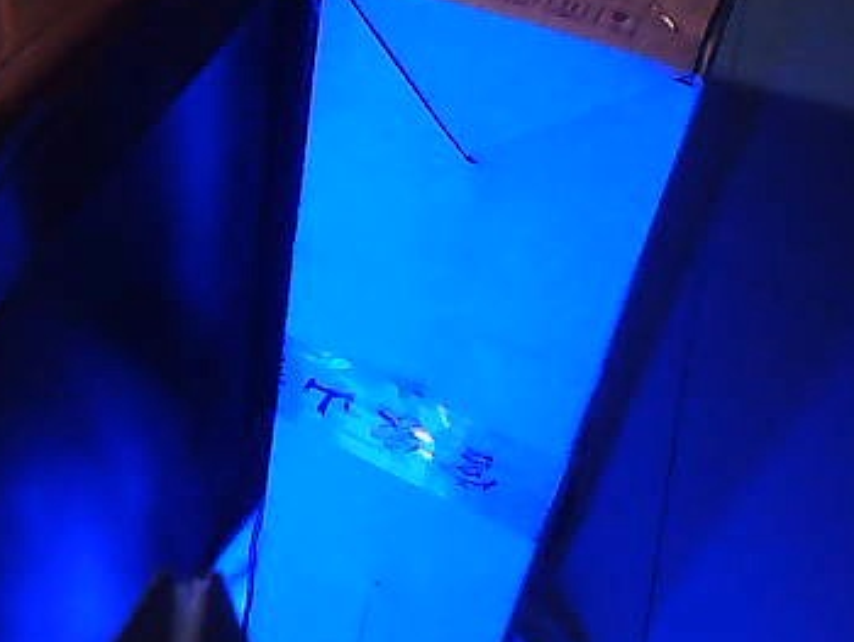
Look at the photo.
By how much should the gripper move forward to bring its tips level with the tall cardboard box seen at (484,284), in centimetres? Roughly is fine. 23
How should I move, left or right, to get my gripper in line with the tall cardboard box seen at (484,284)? right
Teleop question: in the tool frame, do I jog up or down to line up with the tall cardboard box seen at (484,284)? down
